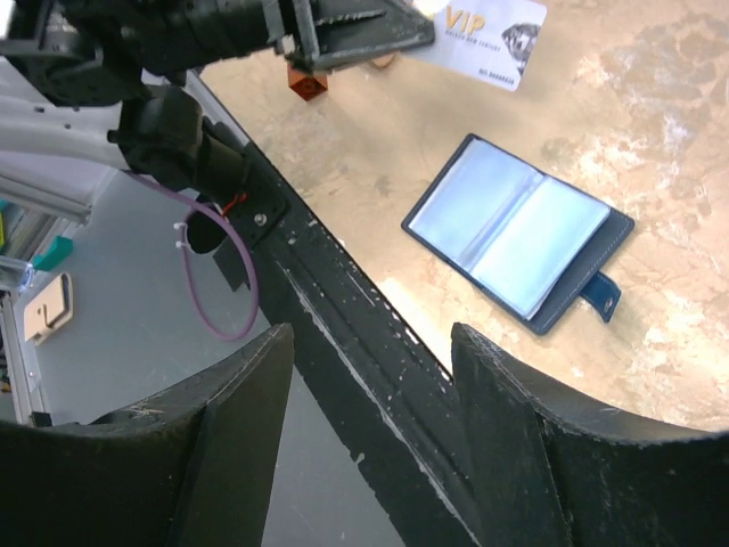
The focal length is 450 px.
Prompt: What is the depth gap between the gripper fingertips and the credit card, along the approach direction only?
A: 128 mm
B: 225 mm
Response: B

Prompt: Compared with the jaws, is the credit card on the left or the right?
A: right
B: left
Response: A

